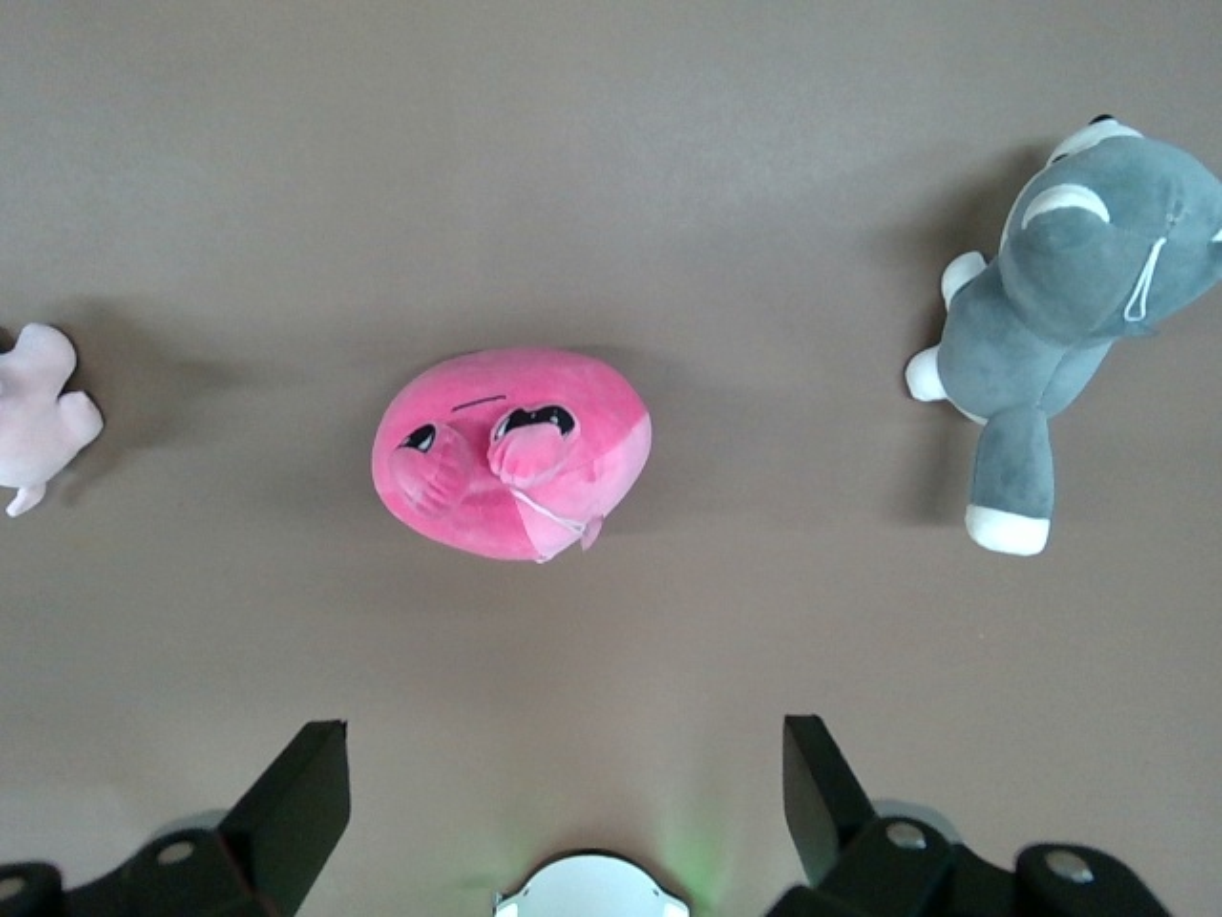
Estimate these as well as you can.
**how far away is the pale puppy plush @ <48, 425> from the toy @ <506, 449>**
39.2 centimetres

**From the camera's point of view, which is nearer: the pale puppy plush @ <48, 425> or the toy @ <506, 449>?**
the toy

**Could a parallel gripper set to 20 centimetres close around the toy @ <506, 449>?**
yes

